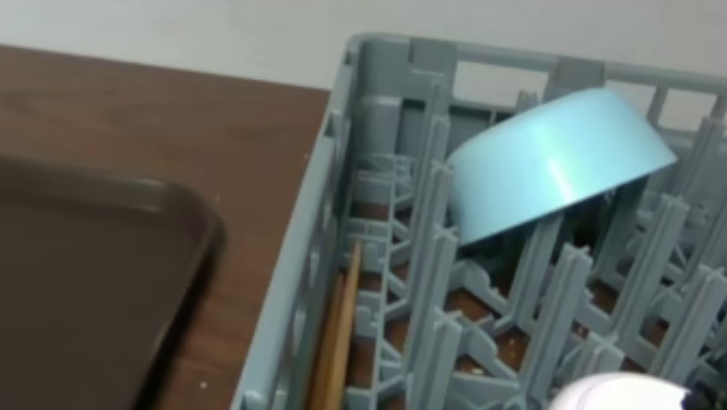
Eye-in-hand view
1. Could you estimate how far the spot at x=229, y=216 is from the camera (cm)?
43.7 cm
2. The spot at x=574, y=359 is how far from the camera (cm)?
31.0 cm
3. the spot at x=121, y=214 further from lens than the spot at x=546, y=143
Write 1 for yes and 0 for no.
1
